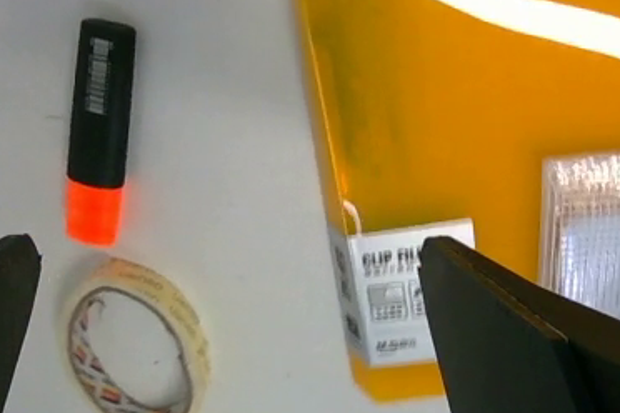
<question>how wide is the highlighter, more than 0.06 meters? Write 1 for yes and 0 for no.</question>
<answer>0</answer>
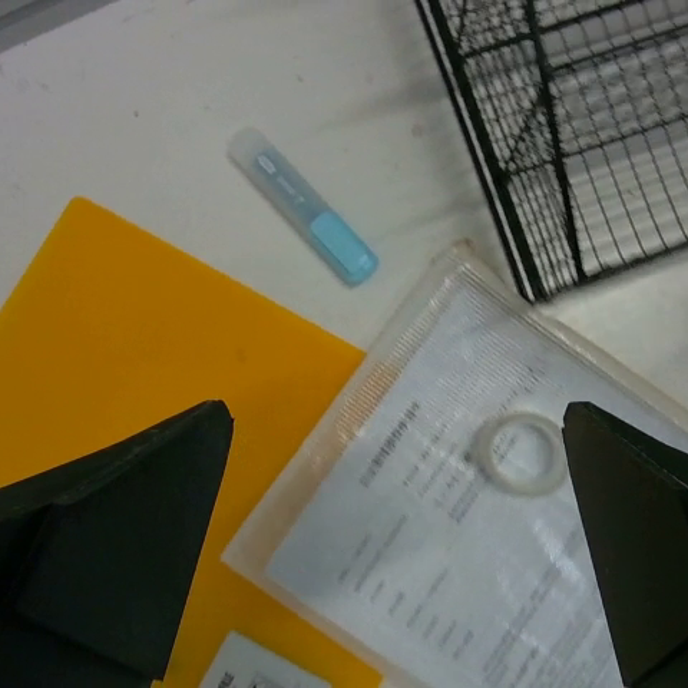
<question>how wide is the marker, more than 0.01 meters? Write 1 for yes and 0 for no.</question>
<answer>1</answer>
